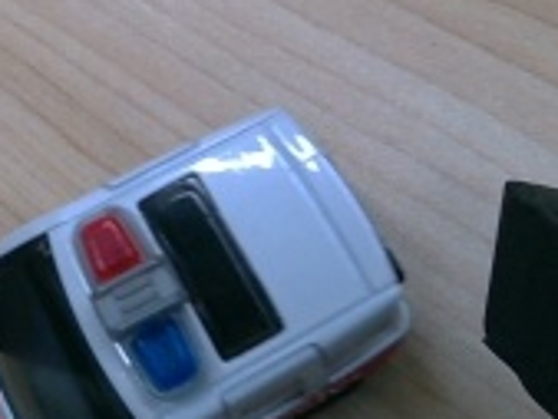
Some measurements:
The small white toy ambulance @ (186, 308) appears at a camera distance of 0.089 meters.
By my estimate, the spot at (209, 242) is 0.091 meters from the camera.
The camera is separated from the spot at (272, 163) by 0.094 meters.
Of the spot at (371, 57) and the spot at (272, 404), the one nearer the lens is the spot at (272, 404).
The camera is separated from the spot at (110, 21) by 0.132 meters.
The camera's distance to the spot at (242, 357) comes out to 0.089 meters.
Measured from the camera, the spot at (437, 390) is 0.122 meters away.
